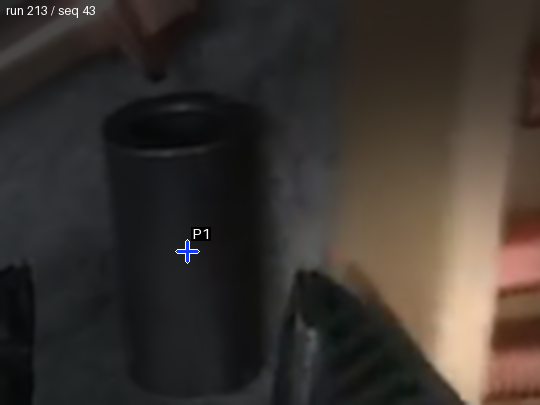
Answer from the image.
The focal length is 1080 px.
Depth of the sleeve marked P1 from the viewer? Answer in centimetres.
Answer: 12.4 cm
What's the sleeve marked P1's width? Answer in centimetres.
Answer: 1.8 cm
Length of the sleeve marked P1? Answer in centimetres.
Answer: 3.6 cm
